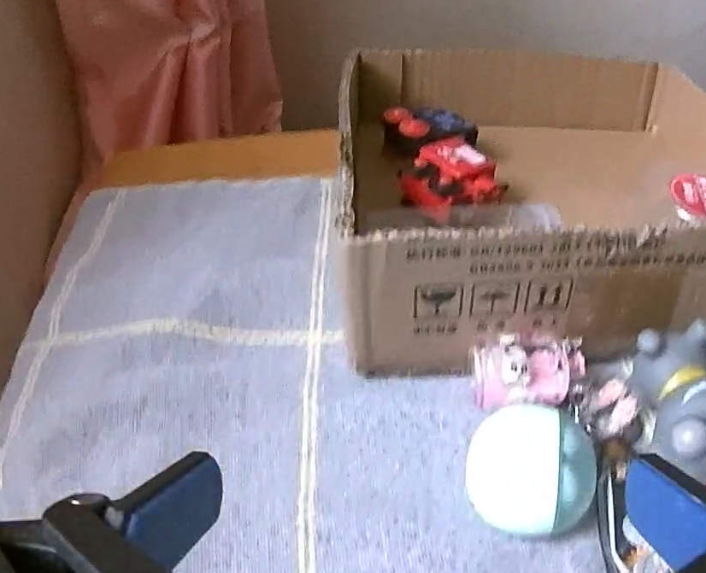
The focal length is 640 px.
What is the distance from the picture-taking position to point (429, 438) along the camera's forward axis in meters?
0.266

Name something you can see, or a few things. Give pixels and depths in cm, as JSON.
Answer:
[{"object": "cardboard box", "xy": [603, 291], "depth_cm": 26.5}, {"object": "grey checked cloth", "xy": [159, 334], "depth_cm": 31.2}]

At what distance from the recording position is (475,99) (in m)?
0.462

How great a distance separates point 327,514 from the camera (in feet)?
0.784

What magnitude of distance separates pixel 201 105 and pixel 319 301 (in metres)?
0.433

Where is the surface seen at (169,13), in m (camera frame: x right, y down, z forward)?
(-0.201, -0.290, 0.618)

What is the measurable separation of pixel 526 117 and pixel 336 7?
0.554 meters

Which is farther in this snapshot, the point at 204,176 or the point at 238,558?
the point at 204,176

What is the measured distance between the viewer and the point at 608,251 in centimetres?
25.1

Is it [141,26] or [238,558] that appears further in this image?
[141,26]

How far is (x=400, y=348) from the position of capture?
28.1 cm

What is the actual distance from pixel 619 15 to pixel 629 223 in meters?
0.688

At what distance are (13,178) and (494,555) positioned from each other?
611mm

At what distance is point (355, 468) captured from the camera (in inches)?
10.07

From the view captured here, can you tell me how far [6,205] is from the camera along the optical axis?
600 mm

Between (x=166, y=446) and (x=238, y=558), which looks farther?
(x=166, y=446)

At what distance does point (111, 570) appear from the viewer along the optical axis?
0.075 meters

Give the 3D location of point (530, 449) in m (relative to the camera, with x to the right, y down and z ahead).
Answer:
(0.068, 0.063, 0.233)
